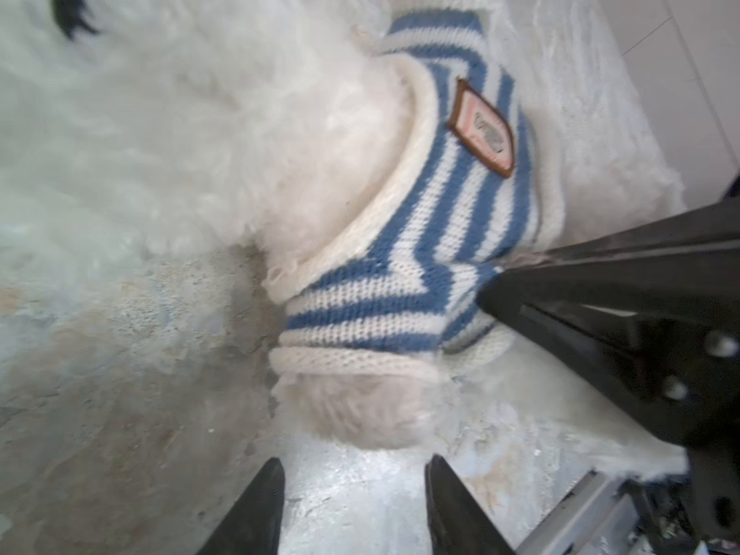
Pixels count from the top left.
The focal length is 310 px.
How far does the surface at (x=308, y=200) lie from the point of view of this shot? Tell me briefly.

102 millimetres from the camera.

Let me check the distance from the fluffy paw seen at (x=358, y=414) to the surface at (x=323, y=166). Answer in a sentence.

It comes to 73 millimetres.

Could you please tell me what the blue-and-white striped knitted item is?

A small sweater

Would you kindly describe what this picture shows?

A fluffy white animal or plush toy wearing a striped knitted top is on a mottled grey surface, with black mechanical parts reaching in from the right and two dark gripper tips at the bottom.

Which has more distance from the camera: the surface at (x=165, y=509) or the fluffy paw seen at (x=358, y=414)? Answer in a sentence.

The surface at (x=165, y=509) is further away.

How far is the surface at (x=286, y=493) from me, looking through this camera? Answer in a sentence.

The depth is 136 millimetres.

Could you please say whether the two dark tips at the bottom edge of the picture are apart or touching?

They are apart, with a gap between them.

